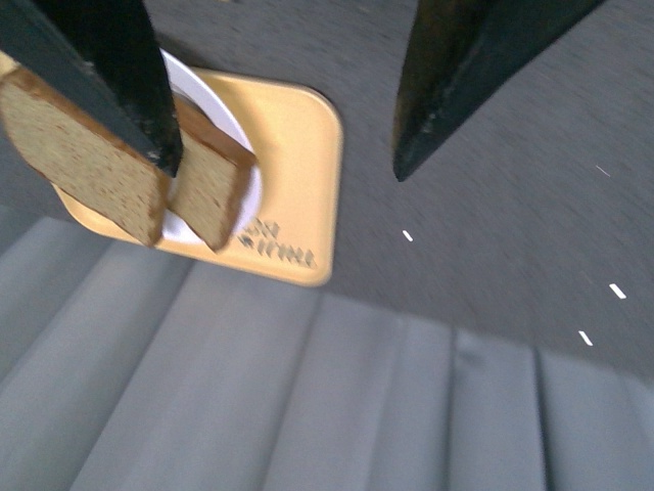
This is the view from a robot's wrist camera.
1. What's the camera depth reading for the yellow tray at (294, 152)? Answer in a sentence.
Relative to the camera, the yellow tray at (294, 152) sits at a depth of 350 millimetres.
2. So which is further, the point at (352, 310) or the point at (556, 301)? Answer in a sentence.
Between the point at (352, 310) and the point at (556, 301), the one lying at greater depth is the point at (352, 310).
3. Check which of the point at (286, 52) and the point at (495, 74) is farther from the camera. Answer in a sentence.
Between the point at (286, 52) and the point at (495, 74), the one lying at greater depth is the point at (286, 52).
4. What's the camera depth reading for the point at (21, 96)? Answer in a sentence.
In this image, the depth of the point at (21, 96) is roughly 299 millimetres.
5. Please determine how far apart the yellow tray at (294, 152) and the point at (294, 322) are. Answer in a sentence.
The distance of the yellow tray at (294, 152) from the point at (294, 322) is about 195 millimetres.
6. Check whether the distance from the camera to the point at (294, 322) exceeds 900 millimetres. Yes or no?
no
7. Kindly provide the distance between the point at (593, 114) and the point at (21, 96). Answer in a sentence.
Going straight from the point at (593, 114) to the point at (21, 96) covers 399 millimetres.
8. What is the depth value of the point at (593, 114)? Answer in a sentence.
From the lens, the point at (593, 114) is about 260 millimetres away.
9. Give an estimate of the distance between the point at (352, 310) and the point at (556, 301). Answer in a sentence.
Measured point to point, the point at (352, 310) and the point at (556, 301) are 210 millimetres apart.
